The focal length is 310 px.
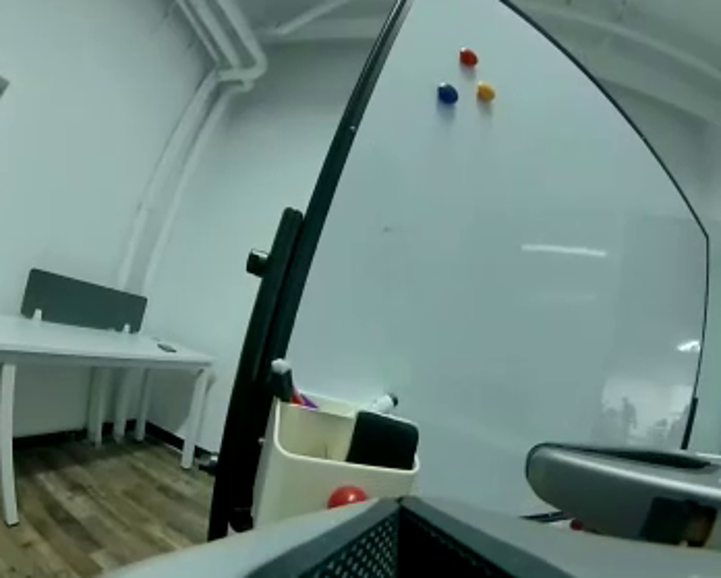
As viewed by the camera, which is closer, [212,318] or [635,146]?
[635,146]

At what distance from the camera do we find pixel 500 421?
36.0cm

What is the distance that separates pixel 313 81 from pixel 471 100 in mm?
2298

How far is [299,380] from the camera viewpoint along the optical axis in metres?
0.295

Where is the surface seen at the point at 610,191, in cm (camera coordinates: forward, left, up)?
(48.9, -46.1, 20.4)

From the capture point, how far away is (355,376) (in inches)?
12.21

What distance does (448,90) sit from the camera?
0.374 m

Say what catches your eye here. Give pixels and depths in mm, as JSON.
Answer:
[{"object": "dark eraser", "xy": [384, 442], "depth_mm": 227}]

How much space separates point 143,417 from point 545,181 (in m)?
2.652

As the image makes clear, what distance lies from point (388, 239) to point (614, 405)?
1.743 feet

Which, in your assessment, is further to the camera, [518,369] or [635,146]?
[635,146]

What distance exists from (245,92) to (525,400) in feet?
9.317

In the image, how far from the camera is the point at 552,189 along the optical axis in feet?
1.402

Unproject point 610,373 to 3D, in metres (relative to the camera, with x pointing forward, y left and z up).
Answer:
(0.450, -0.453, -0.138)

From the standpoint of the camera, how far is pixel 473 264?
0.366 metres

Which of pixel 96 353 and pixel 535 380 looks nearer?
pixel 535 380

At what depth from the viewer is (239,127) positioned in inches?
88.34

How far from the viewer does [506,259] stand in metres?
0.383
